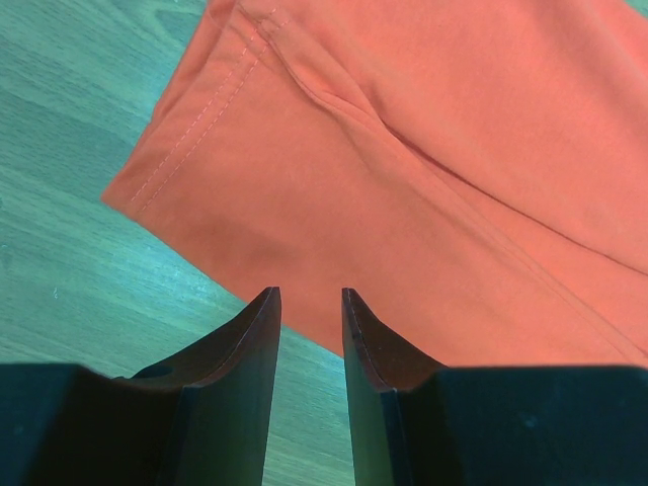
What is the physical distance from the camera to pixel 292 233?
195mm

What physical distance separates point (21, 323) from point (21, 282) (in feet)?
0.067

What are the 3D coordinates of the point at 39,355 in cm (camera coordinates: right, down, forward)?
(-14.2, 5.4, 19.4)

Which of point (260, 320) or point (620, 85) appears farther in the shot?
point (620, 85)

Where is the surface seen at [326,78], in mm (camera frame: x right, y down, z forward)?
(0, -78, 182)

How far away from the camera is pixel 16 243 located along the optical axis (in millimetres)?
184

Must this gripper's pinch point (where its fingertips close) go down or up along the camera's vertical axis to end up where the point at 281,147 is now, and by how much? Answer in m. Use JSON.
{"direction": "up", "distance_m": 0.066}

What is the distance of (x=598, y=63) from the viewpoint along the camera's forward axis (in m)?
0.194

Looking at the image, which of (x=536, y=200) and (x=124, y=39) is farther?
(x=536, y=200)

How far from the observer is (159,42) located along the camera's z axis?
174 mm

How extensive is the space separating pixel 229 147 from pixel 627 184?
0.206 meters

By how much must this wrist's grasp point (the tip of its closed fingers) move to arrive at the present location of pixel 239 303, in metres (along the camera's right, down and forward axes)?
(-0.038, 0.009, 0.051)

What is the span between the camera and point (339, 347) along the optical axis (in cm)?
20.9

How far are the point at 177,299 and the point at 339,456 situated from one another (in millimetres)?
126

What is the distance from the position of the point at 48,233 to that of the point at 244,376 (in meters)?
0.153

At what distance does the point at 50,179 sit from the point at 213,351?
14.9cm

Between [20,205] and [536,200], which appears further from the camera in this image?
[536,200]

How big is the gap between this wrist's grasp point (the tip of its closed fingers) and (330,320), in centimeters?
6.0

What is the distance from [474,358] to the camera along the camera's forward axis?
0.717 feet

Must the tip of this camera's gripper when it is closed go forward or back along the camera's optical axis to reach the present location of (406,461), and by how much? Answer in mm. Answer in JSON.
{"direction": "back", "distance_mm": 100}

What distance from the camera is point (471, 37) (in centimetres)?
18.6

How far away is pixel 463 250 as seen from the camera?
0.206m

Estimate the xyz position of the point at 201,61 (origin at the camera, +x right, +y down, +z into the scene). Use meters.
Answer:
(-0.056, -0.084, 0.176)

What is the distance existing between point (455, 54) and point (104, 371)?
23.2 cm

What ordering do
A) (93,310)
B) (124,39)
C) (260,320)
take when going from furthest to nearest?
(93,310), (124,39), (260,320)

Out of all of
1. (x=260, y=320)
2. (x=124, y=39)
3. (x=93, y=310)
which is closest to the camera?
(x=260, y=320)

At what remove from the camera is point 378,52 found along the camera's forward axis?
18.3cm
